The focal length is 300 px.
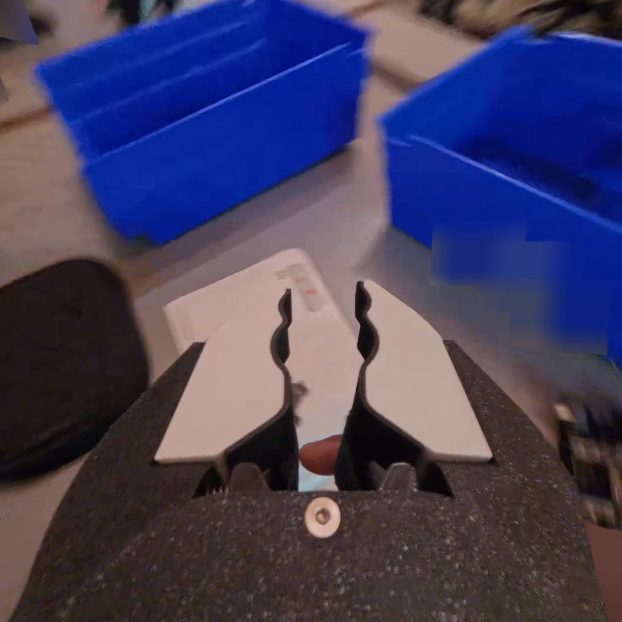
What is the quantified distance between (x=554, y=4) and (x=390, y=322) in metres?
2.94

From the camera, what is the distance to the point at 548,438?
7.71 inches

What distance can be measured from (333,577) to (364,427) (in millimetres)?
31

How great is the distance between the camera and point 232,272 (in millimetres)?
293

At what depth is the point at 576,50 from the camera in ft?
0.83

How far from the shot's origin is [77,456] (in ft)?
0.73

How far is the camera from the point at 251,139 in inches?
11.10

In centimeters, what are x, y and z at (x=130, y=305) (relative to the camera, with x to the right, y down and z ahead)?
(-16.1, -0.5, 27.9)

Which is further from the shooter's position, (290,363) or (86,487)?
(290,363)

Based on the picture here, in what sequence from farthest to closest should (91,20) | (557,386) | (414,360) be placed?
(91,20)
(557,386)
(414,360)

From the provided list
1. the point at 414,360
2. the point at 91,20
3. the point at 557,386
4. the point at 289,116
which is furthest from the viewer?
the point at 91,20

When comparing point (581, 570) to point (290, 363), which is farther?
point (290, 363)

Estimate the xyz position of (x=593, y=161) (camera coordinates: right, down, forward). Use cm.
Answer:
(28.7, -15.2, 28.7)

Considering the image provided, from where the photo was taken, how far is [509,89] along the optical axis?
0.30m

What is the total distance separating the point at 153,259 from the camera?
0.31 metres

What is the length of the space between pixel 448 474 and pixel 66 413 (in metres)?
0.26

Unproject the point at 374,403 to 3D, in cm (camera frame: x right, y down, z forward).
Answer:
(1.6, 2.2, 7.2)

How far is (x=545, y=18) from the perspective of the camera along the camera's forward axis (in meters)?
1.91

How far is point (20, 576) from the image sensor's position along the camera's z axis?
0.20 m

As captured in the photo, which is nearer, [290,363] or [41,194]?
[290,363]

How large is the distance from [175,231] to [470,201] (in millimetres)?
273

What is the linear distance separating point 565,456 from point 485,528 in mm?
204

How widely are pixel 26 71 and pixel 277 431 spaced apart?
821mm
